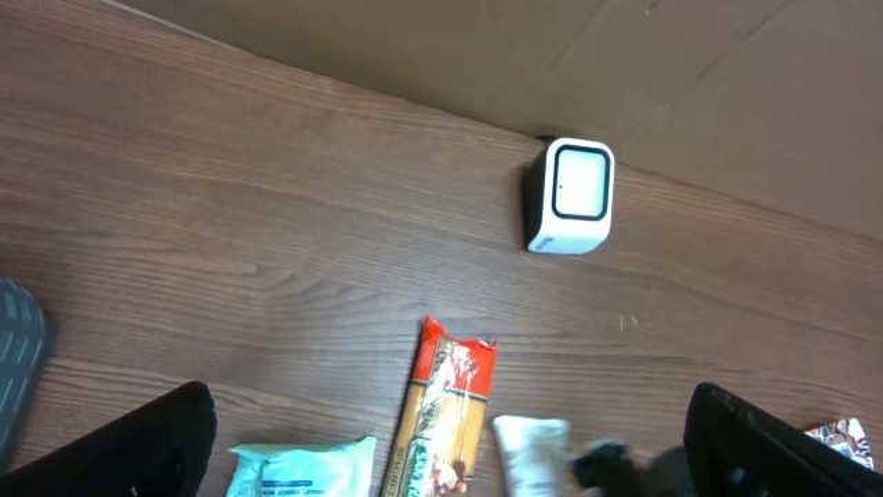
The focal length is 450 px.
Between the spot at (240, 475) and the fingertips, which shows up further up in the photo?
The fingertips.
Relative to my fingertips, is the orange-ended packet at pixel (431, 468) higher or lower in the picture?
Lower.
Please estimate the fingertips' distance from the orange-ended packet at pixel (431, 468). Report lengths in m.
Approx. 0.377 metres.
